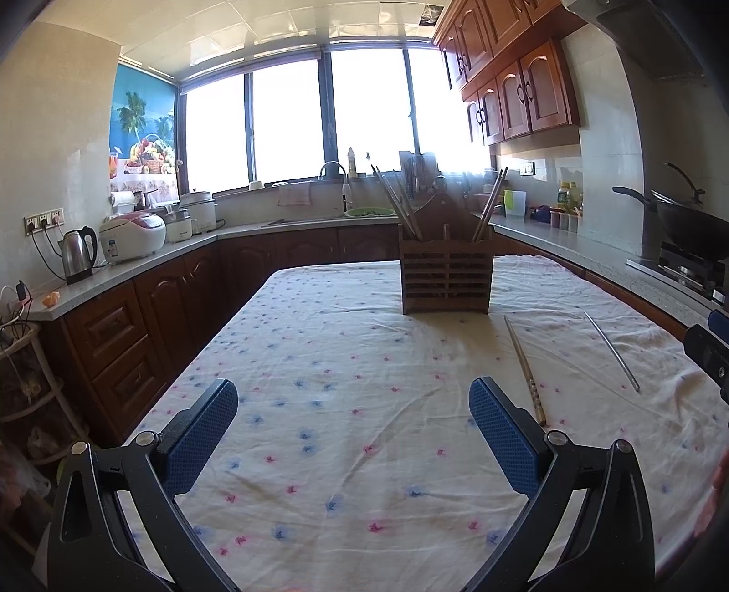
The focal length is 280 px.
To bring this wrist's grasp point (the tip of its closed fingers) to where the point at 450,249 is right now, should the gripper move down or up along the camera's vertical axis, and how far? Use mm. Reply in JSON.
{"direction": "up", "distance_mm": 107}

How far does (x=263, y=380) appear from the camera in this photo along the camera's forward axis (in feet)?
0.96

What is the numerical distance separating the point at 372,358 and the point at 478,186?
1.89 m

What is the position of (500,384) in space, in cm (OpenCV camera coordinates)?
(15.5, 8.9, 25.3)

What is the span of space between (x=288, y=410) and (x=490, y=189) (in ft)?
6.39

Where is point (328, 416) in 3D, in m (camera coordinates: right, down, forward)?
(-0.020, 0.106, 0.239)

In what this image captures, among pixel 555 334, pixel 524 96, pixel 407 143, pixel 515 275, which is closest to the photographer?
pixel 555 334

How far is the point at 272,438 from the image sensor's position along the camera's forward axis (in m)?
0.21

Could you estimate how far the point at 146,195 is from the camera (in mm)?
1455

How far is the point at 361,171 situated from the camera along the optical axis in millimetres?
1918

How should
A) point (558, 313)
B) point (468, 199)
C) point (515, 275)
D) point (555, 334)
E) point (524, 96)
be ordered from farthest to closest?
point (468, 199)
point (524, 96)
point (515, 275)
point (558, 313)
point (555, 334)

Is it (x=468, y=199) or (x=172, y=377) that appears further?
(x=468, y=199)

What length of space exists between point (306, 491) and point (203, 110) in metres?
2.77

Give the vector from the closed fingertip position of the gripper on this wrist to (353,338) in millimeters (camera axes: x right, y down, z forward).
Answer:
(4, 18, 245)

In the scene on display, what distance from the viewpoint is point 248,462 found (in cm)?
18.7

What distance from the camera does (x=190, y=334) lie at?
1.21 metres

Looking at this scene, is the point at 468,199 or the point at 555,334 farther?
the point at 468,199

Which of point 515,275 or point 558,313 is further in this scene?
point 515,275

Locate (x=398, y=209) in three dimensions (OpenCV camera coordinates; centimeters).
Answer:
(7.0, -13.1, 39.4)

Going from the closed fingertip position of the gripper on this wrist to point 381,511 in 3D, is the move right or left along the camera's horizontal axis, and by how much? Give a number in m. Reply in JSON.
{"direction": "right", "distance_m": 0.021}

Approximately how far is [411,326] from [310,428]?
22.0 cm

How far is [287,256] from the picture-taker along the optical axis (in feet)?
5.00

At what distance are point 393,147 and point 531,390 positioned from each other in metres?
2.14

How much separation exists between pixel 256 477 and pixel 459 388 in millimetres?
203

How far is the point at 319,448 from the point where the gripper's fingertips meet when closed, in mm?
115

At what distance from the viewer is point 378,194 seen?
1.88 metres

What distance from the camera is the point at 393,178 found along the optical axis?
188.5cm
